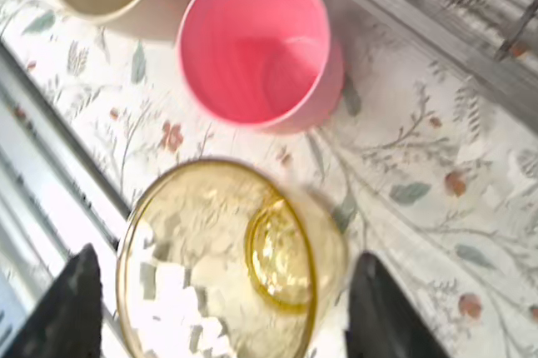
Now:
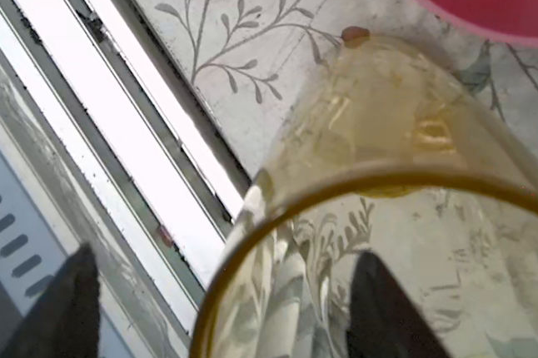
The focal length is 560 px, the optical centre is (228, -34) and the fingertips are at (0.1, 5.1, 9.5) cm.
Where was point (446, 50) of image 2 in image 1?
[326, 194]
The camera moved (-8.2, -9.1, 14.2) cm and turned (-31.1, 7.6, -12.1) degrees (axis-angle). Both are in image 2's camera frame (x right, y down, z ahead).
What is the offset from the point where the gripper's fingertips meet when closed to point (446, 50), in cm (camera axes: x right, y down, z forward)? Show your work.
In image 1: (326, 194)
Lens distortion: small
Without the rotation = (326, 194) rotated by (31.1, -7.6, 12.1) degrees = (231, -115)
Disparity in x = 231 - 446 = -215 px
Pixels from centre = 231 - 228 = 3 px
Depth = (focal length × move right - pixels from centre × move ahead) / disparity = (560 × (-8.2) - 3 × 14.2) / (-215) = (-4592 - 42.6) / (-215) = -4634.6 / (-215) = 21.6 cm
Right of the camera ≈ 8.4 cm
Down from the camera ≈ 3.0 cm
Offset = (right, down, depth) - fingertips = (8.4, 3.0, 21.6) - (0.1, 5.1, 9.5) = (8.3, -2.1, 12.1) cm
Is that point where the fingertips would close? no
